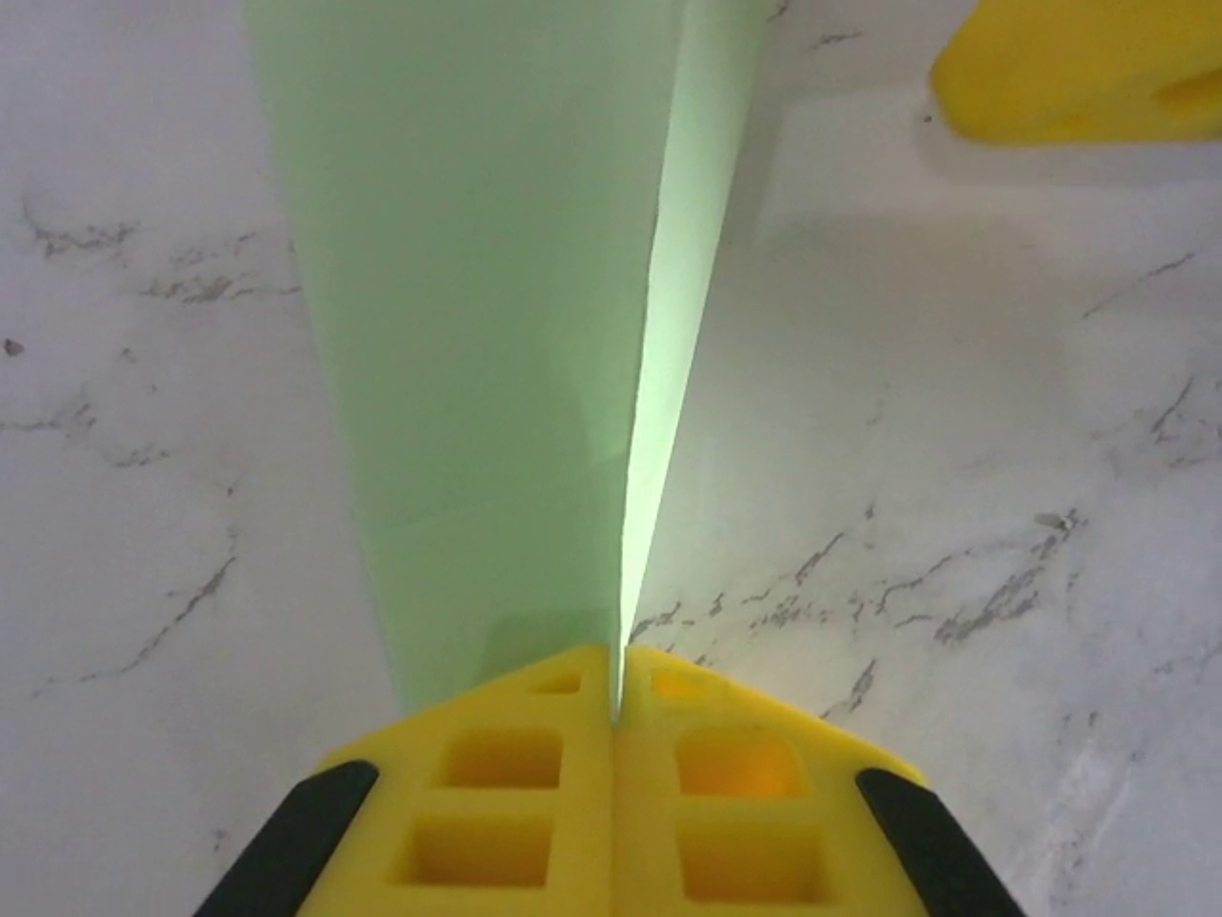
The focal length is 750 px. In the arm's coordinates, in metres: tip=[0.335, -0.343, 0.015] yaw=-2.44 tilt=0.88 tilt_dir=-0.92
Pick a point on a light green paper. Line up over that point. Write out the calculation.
Light green paper: pixel (472, 148)
Where the gripper would land: (614, 689)
Offset right in the picture ≈ -0.024 m
Offset up in the picture ≈ 0.083 m
Picture right, in the arm's axes = (cos(yaw), sin(yaw)) = (cos(-2.44), sin(-2.44)) = (-0.764, -0.645)
Picture up, in the arm's axes = (-sin(yaw), cos(yaw)) = (0.645, -0.764)
Move = offset right × picture right + offset up × picture up = -0.024 × (-0.764, -0.645) + 0.083 × (0.645, -0.764) = (0.072, -0.048) m
New position = tip + move = (0.335, -0.343) + (0.072, -0.048) = (0.407, -0.391) m
Length of the move = √(0.072² + (-0.048)²) = 0.087 m
Already lined up (within 0.02 m)? 0.087 ≥ 0.02, so no
